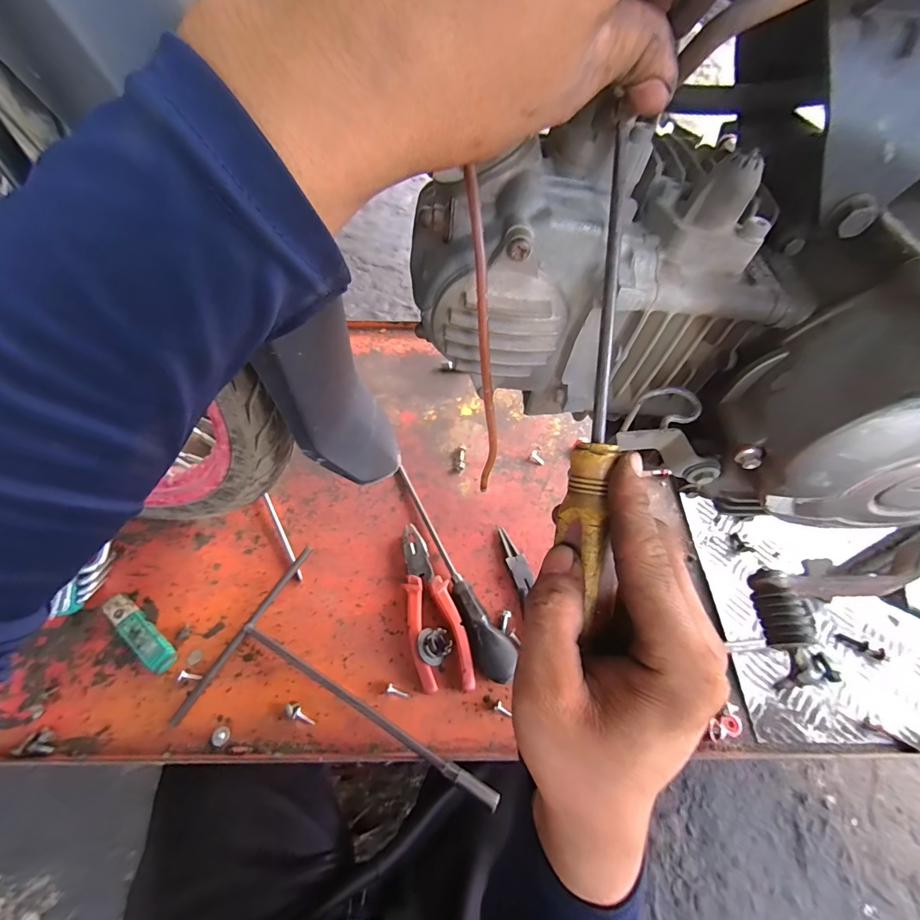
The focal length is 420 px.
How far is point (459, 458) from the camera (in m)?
0.553
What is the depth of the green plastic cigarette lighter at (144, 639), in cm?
42.8
